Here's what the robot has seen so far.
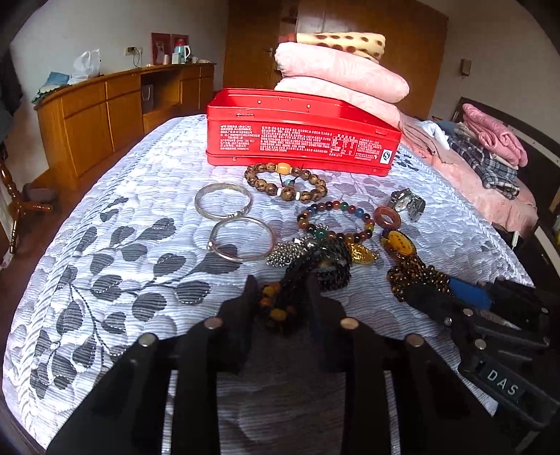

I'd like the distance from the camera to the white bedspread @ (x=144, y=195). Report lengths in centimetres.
17.9
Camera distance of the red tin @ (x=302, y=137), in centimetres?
23.0
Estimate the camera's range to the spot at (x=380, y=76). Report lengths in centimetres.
76.3
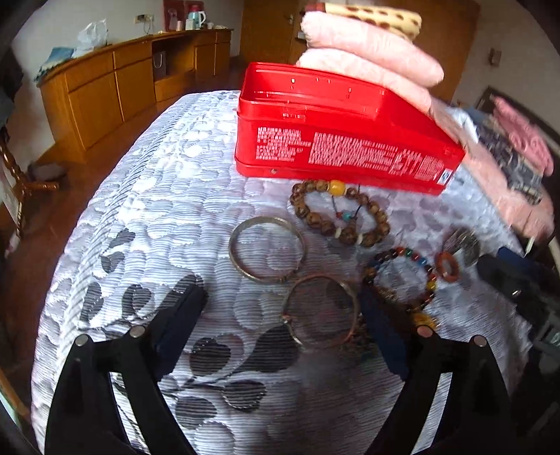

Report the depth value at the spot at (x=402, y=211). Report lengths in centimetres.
18.9
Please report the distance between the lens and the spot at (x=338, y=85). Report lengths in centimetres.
31.4
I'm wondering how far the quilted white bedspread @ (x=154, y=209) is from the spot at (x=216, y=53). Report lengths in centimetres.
264.5
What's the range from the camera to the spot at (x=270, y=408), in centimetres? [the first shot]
7.4
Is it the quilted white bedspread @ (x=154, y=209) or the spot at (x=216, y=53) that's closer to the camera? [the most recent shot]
quilted white bedspread @ (x=154, y=209)
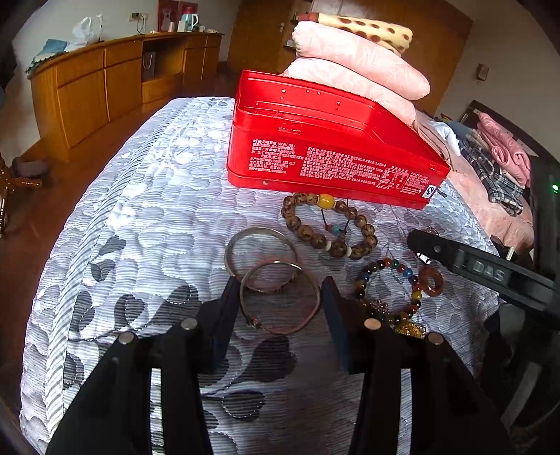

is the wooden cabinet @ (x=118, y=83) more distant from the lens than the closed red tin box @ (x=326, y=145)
yes
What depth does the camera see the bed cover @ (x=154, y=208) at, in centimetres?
15.2
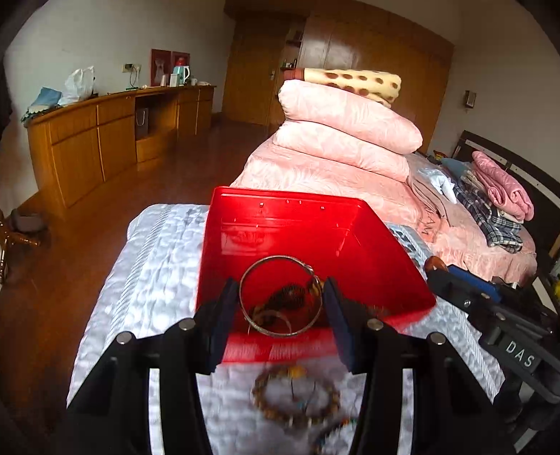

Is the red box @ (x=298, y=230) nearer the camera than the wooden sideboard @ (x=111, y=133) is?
yes
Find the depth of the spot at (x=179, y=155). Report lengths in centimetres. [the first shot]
25.4
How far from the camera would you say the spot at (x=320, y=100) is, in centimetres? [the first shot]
40.0
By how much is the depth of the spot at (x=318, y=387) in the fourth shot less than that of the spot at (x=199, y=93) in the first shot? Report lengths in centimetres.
199.3
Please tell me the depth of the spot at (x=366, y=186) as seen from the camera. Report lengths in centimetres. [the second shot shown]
20.4
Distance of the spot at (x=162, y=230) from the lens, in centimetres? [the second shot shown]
14.1
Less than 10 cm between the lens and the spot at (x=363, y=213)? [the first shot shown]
no
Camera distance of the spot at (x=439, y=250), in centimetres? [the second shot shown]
16.3
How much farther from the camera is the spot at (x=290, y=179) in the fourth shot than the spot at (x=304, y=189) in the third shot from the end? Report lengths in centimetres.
57.4
